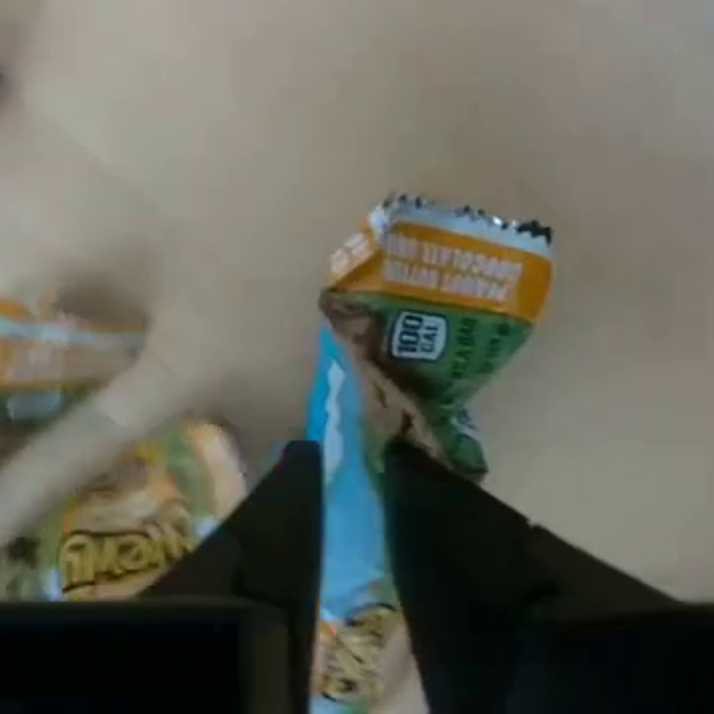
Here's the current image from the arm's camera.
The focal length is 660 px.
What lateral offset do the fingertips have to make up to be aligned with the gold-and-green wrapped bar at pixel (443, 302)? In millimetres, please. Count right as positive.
12
